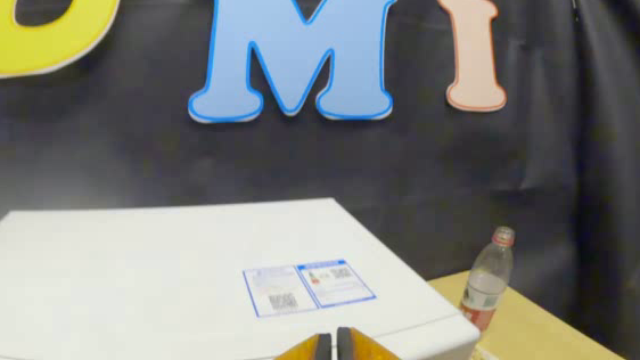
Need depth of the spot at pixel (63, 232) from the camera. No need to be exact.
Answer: 0.29 m.
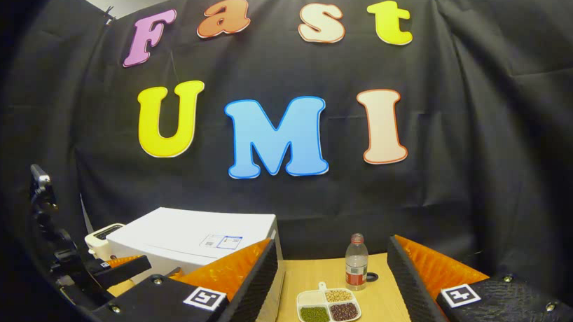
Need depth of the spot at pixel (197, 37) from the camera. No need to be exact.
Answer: 0.74 m.
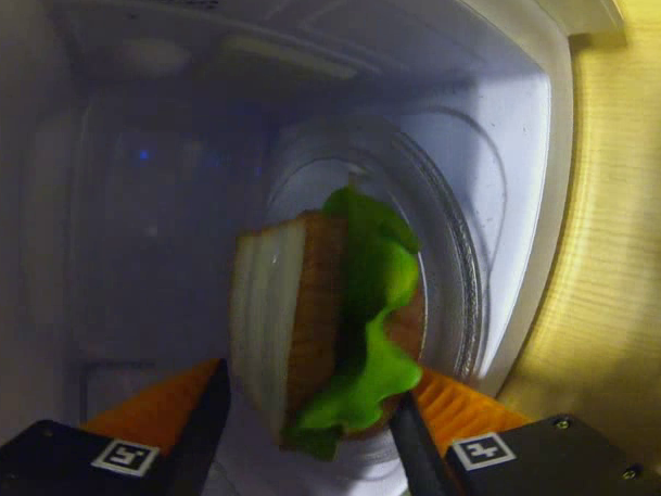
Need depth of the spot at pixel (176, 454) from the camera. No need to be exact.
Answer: 0.06 m.
